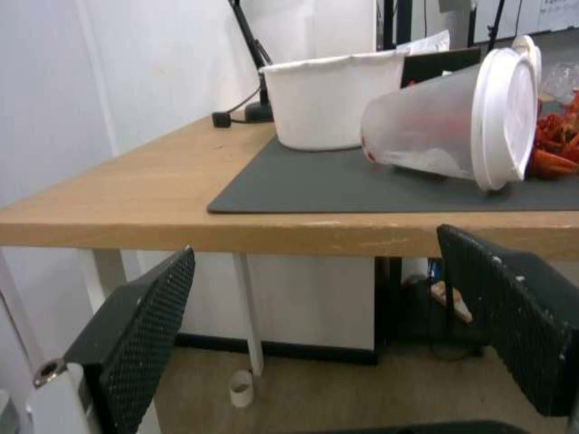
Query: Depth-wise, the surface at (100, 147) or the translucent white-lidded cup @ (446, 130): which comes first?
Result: The translucent white-lidded cup @ (446, 130) is closest.
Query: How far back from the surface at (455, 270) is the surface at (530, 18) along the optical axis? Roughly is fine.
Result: Around 199 cm deeper.
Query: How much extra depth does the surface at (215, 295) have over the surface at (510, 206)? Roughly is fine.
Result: The surface at (215, 295) sits 95 cm further back.
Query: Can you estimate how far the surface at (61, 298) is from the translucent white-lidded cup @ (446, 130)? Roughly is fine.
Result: The distance is about 99 cm.
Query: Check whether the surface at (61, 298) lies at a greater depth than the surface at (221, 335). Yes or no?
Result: No.
